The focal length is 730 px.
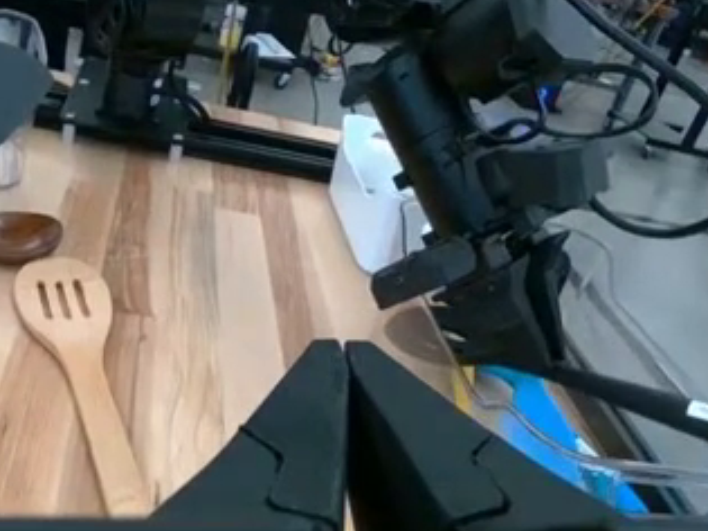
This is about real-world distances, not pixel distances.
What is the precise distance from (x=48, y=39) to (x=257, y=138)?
385 mm

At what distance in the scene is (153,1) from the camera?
640 mm

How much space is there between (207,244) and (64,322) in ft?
0.567

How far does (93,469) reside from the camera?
37.5 cm

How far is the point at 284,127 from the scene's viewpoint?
882 millimetres

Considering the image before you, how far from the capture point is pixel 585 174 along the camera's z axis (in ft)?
1.359

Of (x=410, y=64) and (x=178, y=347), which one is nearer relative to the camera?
(x=410, y=64)

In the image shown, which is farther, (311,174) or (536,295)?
(311,174)

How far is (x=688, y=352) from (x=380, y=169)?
2.401m

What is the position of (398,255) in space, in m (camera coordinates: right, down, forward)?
(0.037, -0.009, 0.641)

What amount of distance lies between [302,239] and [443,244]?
28.0 centimetres

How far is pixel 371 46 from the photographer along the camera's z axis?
0.475m

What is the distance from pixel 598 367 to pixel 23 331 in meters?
0.433

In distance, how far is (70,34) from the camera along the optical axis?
0.977 metres

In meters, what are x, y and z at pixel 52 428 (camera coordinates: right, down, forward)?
(-0.165, 0.089, 0.387)

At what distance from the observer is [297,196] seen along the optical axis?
743 millimetres

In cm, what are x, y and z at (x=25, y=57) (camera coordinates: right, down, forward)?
(-23.9, -15.1, 50.5)

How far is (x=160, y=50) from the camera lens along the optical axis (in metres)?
0.695

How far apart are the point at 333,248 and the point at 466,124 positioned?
255 millimetres

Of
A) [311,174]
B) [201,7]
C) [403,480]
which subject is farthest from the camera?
[311,174]

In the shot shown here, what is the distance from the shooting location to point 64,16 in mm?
953

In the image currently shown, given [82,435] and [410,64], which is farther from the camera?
[410,64]

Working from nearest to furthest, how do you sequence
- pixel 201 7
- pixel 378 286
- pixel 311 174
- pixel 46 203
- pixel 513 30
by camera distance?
1. pixel 513 30
2. pixel 378 286
3. pixel 46 203
4. pixel 201 7
5. pixel 311 174
